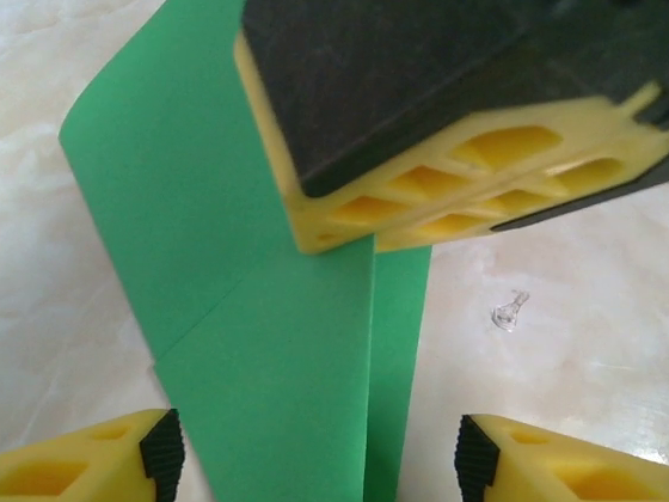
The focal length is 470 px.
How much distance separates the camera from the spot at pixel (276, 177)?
6.4 cm
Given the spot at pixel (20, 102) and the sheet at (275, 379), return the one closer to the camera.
The sheet at (275, 379)
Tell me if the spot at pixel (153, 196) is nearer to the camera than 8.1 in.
Yep
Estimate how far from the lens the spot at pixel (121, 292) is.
13.6 cm
